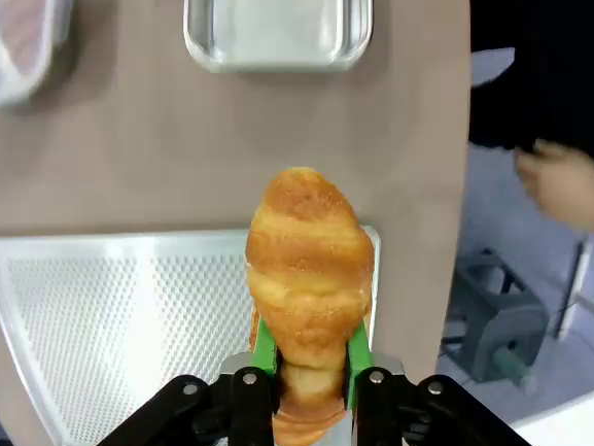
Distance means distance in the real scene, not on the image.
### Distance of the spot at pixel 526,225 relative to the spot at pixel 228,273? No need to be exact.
140cm.

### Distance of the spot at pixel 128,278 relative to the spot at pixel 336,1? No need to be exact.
30cm.

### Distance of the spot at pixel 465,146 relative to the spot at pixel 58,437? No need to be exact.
60cm.

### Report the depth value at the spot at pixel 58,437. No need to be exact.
37cm.

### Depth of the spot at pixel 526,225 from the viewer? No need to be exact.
132cm.

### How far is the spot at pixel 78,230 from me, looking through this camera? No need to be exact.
31cm.

